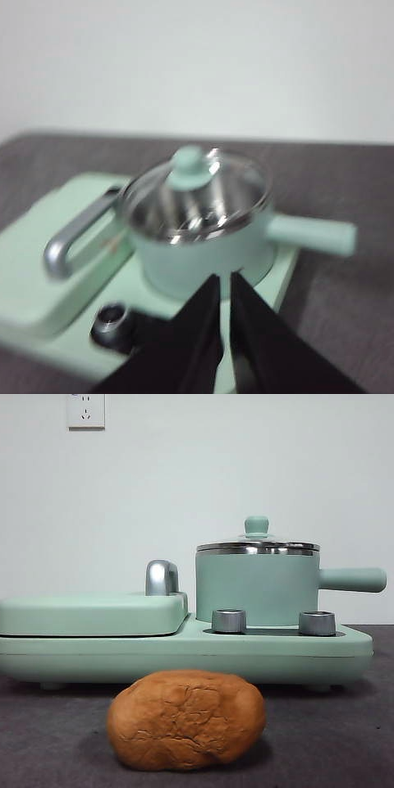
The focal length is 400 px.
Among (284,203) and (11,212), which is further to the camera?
(11,212)

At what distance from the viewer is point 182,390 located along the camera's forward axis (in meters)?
0.07

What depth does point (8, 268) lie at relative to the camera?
450 millimetres

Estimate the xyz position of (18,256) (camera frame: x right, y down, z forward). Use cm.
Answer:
(-20.0, 6.6, 46.9)

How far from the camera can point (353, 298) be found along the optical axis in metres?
0.44

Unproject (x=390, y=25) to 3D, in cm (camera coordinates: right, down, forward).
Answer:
(30.8, -27.3, 62.2)

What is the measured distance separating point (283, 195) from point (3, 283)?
402 mm

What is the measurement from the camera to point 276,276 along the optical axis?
0.41 m

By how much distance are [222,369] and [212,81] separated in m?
0.60

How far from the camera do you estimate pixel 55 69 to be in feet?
3.12

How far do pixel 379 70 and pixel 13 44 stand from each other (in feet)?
2.63

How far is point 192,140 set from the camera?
87.7cm

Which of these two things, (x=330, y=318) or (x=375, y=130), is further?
(x=375, y=130)

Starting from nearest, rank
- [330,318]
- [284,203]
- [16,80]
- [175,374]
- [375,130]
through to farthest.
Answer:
[175,374] → [330,318] → [284,203] → [375,130] → [16,80]

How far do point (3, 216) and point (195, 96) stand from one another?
1.418 ft

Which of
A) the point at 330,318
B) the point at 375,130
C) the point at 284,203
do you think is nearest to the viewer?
the point at 330,318

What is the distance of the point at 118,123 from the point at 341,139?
0.51m

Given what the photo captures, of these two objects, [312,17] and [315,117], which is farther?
[315,117]

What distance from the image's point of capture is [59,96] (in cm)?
99.9

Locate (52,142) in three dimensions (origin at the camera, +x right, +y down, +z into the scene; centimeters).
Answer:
(-34.9, -13.1, 99.5)

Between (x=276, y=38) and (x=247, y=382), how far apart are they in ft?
2.34

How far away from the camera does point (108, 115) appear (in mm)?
968

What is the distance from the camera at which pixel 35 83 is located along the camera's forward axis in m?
1.01
